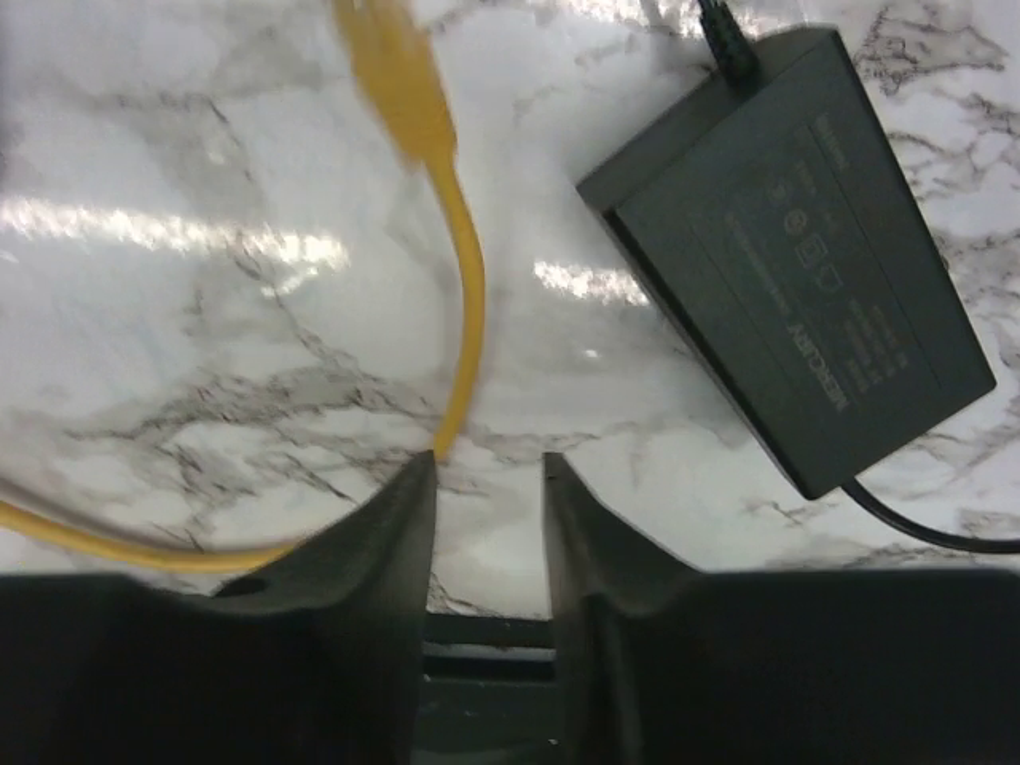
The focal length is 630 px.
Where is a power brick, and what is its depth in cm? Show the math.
Pixel: (797, 257)
Edges: (689, 342), (909, 192)
Size in the image = √((909 - 689)² + (342 - 192)²) = 266 px
Physical size ≈ 5.7 cm
Depth = focal length × physical size / size in the image = 630 × 5.7 / 266 = 13.5 cm
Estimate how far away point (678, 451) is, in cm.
20.6
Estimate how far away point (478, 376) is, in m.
0.187
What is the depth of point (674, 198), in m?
0.131
